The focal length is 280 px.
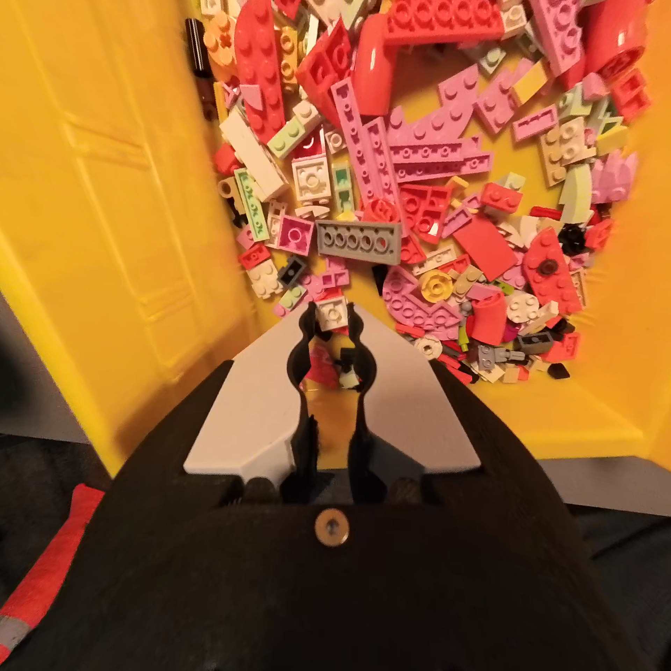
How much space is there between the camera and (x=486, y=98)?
0.377 feet

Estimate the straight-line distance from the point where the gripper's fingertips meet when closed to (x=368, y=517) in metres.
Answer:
0.112

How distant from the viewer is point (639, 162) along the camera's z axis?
0.392 feet

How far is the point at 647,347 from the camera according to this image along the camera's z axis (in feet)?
0.418

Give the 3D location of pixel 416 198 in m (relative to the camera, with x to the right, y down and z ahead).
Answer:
(0.038, -0.065, 0.133)

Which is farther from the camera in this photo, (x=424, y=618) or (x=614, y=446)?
(x=614, y=446)

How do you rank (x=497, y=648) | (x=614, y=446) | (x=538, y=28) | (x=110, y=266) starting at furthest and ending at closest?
(x=614, y=446)
(x=538, y=28)
(x=110, y=266)
(x=497, y=648)

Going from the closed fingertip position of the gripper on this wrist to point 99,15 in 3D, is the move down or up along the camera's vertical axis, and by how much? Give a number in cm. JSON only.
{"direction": "up", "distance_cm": 7.5}

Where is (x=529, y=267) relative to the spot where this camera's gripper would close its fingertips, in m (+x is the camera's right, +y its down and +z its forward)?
(0.096, -0.018, -0.013)

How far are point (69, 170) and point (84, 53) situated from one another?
0.113 feet

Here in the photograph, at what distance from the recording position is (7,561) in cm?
152.3

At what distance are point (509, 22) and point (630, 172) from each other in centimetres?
7.7

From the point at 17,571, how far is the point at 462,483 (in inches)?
103.34

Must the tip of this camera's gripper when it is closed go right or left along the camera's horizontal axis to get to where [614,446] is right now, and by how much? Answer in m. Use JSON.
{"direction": "right", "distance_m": 0.134}

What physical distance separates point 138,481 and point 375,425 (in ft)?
0.180

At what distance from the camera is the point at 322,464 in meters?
0.149

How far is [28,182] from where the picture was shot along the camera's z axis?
2.44 inches

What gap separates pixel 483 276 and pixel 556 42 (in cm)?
8.9

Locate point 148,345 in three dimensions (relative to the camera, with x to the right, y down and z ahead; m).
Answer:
(-0.061, 0.003, 0.092)

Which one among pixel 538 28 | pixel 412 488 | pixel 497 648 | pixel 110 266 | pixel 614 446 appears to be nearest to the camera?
pixel 497 648

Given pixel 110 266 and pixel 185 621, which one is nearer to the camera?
pixel 185 621

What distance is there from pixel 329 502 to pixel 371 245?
18.8cm

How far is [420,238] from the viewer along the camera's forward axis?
14.5cm

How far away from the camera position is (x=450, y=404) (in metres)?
0.080

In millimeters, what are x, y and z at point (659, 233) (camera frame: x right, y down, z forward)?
(134, -42, 117)

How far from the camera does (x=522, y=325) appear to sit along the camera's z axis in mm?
159
